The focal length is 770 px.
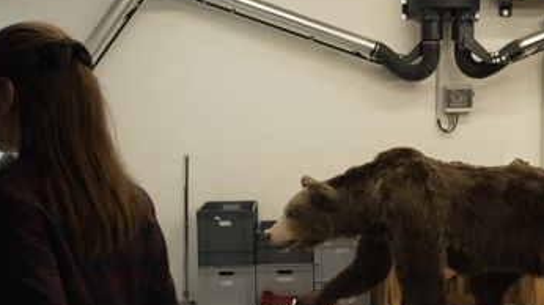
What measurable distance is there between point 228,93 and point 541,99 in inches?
97.5

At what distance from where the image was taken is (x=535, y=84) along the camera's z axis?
237 inches

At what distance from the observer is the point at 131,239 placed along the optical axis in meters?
1.58

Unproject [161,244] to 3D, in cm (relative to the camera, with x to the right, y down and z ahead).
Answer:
(-24, 20, 169)

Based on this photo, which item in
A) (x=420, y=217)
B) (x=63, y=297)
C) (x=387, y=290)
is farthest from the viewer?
(x=387, y=290)

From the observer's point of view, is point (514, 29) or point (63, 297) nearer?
point (63, 297)

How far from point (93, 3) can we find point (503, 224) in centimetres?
363

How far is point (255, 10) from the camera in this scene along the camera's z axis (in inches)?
227

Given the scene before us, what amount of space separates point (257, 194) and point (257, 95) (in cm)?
78

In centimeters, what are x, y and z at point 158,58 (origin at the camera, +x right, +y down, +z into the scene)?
(-86, -71, 608)

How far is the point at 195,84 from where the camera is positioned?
20.0ft

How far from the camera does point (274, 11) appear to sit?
577cm

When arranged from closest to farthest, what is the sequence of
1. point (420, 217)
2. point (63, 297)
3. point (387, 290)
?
point (63, 297) < point (420, 217) < point (387, 290)

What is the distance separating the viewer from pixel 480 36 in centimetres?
594

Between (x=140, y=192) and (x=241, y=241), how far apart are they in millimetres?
3891

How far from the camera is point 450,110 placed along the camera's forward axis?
5.94 metres

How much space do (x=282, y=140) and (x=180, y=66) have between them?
0.96m

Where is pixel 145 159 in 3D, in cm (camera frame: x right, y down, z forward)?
(-97, 6, 614)

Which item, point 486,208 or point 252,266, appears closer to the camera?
point 486,208

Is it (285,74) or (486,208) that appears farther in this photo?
(285,74)

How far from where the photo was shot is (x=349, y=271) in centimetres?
427

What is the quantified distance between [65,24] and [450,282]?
11.4 feet

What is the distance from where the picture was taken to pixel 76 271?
1455mm
